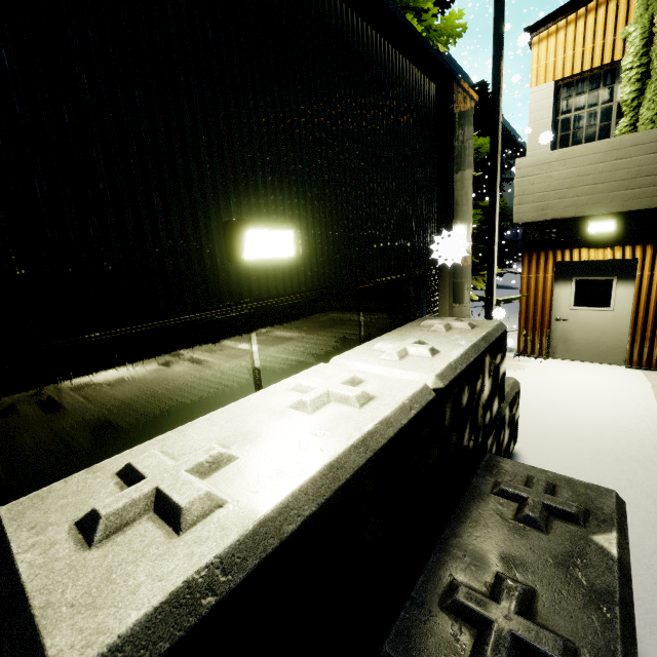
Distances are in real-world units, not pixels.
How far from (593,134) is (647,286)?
354 centimetres

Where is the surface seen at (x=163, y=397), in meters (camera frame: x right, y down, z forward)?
(-1.04, 0.44, 2.06)

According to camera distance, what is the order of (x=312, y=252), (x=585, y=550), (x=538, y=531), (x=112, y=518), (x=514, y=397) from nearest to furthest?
(x=112, y=518), (x=585, y=550), (x=538, y=531), (x=312, y=252), (x=514, y=397)

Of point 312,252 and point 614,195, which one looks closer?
point 312,252

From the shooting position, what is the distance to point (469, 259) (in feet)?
18.1

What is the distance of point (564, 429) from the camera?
5141 mm

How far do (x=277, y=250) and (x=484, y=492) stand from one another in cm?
235

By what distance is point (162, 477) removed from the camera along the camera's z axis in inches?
48.6

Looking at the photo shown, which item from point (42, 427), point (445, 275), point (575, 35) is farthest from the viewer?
point (575, 35)

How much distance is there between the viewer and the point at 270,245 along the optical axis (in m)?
2.23

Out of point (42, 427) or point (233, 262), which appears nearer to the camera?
point (42, 427)

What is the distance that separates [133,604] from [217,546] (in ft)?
0.73

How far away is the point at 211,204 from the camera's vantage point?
208 cm

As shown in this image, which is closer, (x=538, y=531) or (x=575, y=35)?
(x=538, y=531)

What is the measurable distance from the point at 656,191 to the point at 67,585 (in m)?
9.92

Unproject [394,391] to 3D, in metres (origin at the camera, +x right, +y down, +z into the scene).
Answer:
(0.40, 0.38, 1.97)

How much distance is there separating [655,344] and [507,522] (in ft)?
26.0

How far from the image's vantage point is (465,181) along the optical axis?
200 inches

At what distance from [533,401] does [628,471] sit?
2107mm

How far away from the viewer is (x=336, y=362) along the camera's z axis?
2.66m

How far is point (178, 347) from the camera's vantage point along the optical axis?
2.11m

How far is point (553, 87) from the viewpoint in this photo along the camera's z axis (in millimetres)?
7414

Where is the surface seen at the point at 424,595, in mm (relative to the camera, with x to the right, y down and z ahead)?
(517, 1441, 1770)
